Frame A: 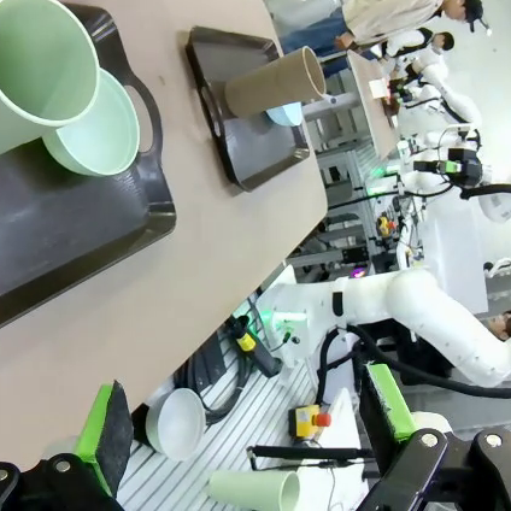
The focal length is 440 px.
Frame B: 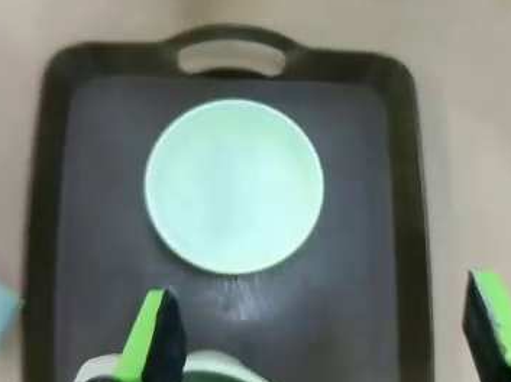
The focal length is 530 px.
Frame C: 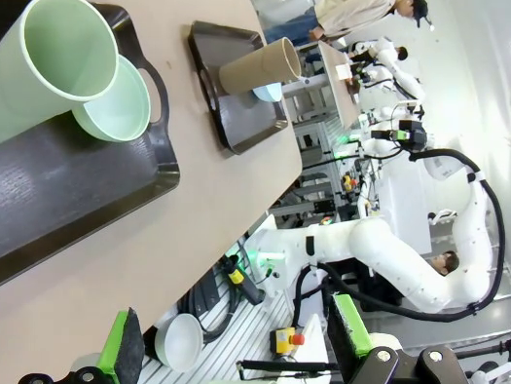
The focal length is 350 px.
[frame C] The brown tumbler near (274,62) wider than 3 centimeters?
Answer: Yes
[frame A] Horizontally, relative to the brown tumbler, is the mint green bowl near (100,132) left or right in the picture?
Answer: Left
